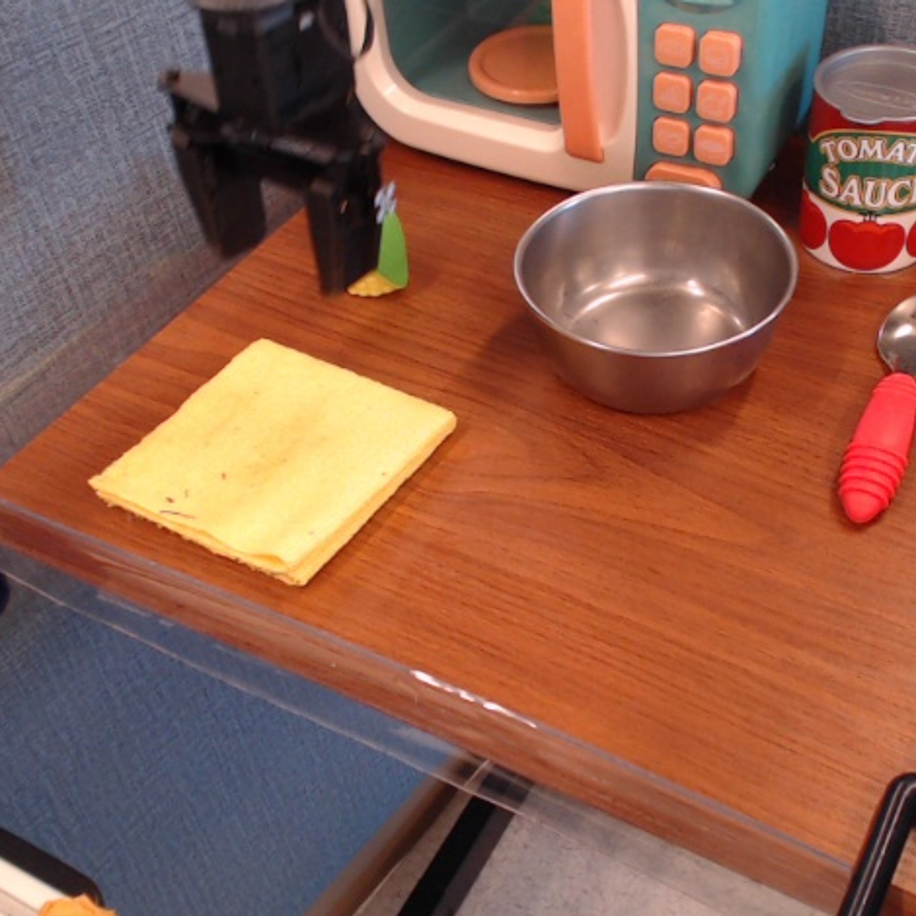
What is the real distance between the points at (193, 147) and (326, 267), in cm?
6.7
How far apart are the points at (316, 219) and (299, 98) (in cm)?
4.2
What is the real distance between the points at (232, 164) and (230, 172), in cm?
1.3
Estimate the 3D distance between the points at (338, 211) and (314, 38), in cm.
6.1
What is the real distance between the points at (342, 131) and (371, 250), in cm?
5.4
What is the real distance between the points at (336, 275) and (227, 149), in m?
0.064
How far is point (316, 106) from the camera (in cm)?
43.3
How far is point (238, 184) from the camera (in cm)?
47.0
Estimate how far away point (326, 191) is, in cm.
42.1
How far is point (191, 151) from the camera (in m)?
0.445
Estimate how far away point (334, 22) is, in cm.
42.5
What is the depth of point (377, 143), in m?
0.414
